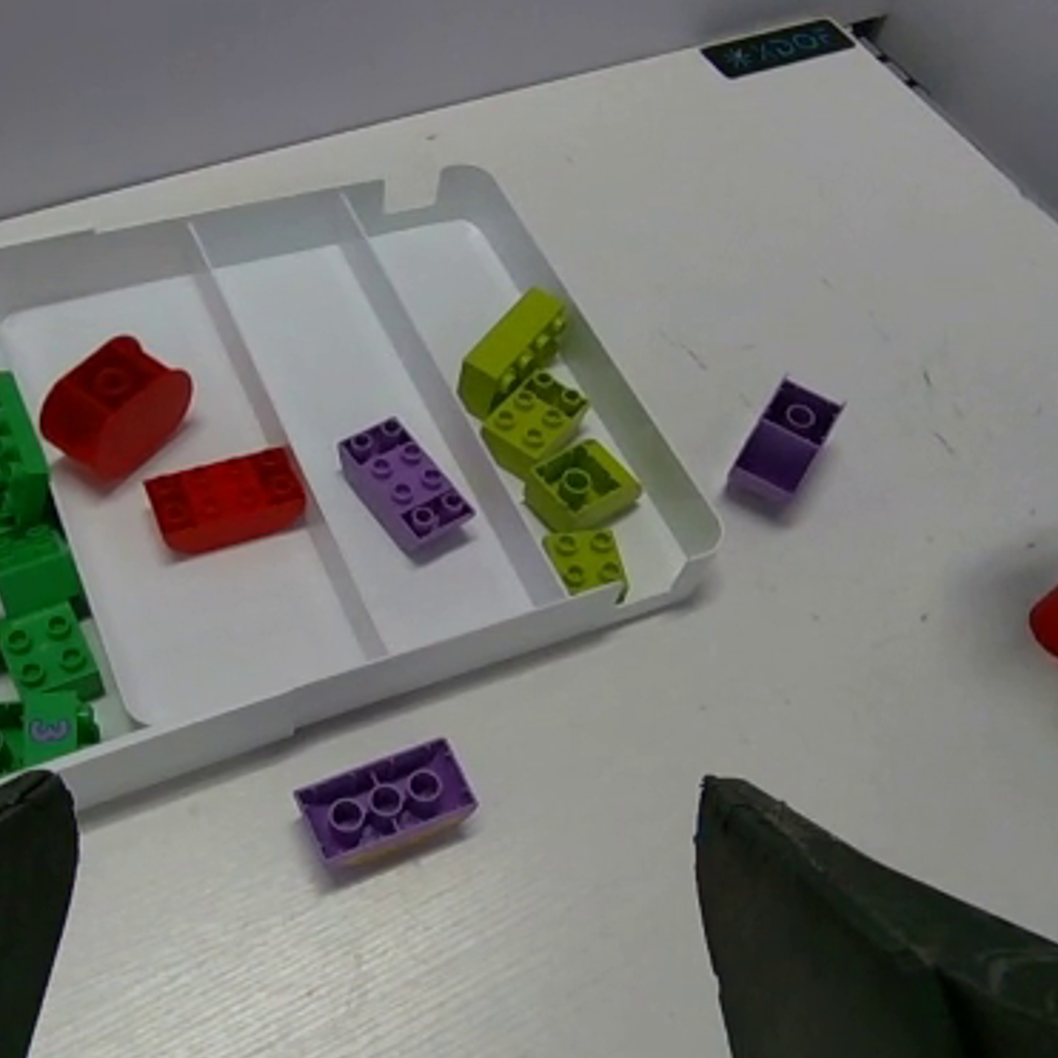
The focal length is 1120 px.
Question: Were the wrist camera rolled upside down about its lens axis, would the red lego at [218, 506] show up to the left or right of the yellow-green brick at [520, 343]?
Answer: right

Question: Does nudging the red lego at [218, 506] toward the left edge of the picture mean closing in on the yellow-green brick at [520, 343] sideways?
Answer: no

